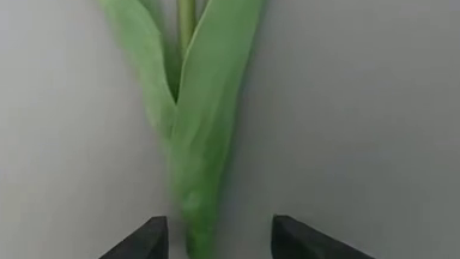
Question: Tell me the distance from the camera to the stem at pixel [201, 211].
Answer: About 105 millimetres

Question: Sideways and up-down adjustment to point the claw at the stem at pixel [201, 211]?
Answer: Left by 5 millimetres / up by 9 millimetres

